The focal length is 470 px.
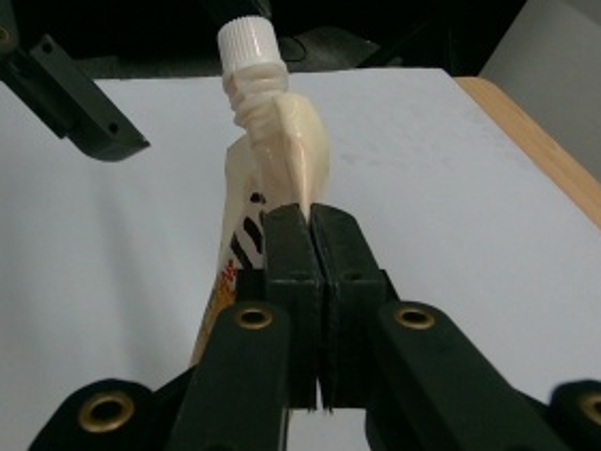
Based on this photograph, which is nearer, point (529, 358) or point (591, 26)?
point (529, 358)

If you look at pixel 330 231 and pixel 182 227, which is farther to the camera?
pixel 182 227

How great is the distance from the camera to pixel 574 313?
1.086ft

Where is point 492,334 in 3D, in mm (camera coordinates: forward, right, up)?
(303, 120, -68)

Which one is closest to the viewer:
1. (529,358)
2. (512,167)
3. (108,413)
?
(108,413)

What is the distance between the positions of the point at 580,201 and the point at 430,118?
15.7 cm

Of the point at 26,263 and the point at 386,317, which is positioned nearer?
the point at 386,317

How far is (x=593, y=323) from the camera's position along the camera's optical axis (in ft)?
1.081

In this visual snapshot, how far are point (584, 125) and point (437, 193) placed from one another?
1.249 metres

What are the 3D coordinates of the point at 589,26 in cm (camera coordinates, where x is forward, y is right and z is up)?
(128.8, 77.1, 53.5)

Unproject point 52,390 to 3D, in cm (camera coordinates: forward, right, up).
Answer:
(21.6, -12.0, -8.0)

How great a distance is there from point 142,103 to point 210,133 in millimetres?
64

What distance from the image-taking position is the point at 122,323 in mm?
247

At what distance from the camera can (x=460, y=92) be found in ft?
1.622

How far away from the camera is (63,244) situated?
26.8cm

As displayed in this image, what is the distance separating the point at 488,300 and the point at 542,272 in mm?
59

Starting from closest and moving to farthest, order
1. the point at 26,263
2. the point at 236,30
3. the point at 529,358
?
the point at 236,30 → the point at 26,263 → the point at 529,358

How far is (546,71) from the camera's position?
1419 mm

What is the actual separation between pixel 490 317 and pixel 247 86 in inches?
9.88

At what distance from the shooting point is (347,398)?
81mm

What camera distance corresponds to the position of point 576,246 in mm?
378

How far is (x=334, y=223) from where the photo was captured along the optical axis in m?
0.099

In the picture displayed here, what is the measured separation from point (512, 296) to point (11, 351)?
0.307 metres
